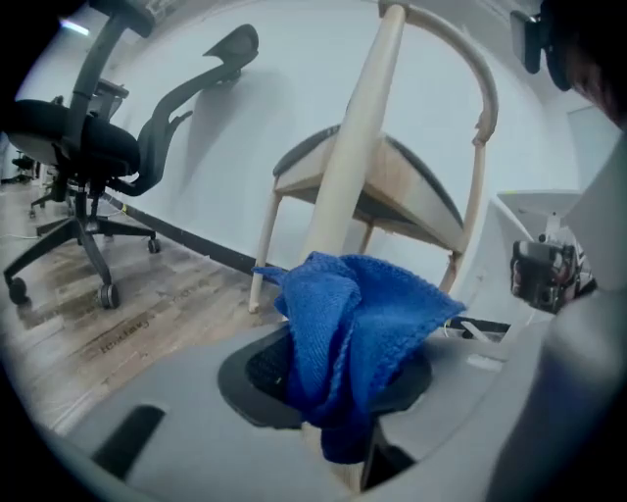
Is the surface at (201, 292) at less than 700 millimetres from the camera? yes
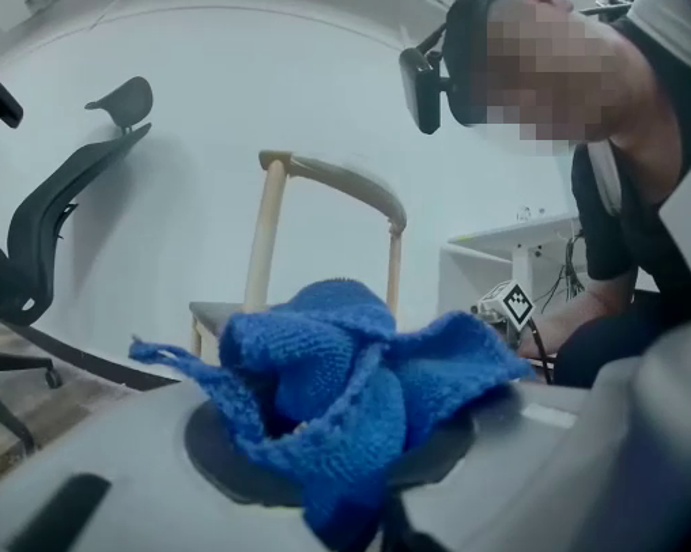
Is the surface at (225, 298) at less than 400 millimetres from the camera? no
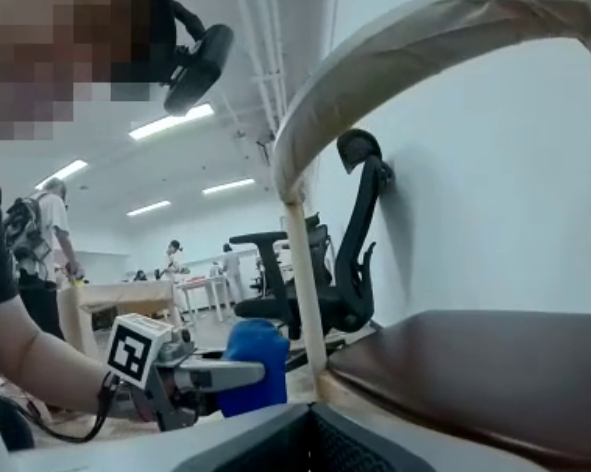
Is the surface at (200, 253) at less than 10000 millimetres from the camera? yes
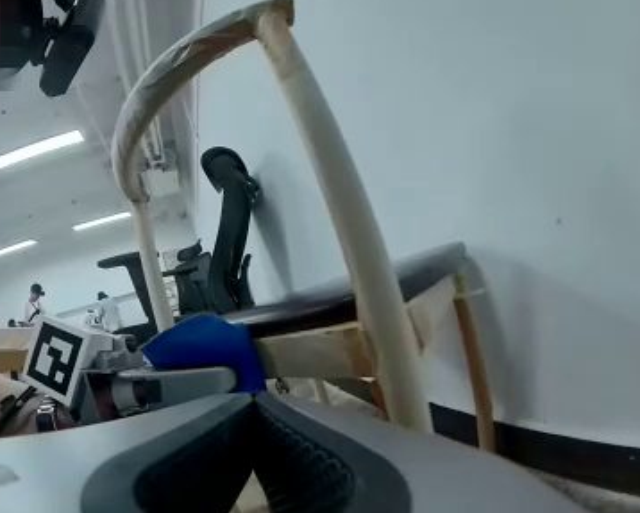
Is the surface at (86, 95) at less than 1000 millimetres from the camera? no
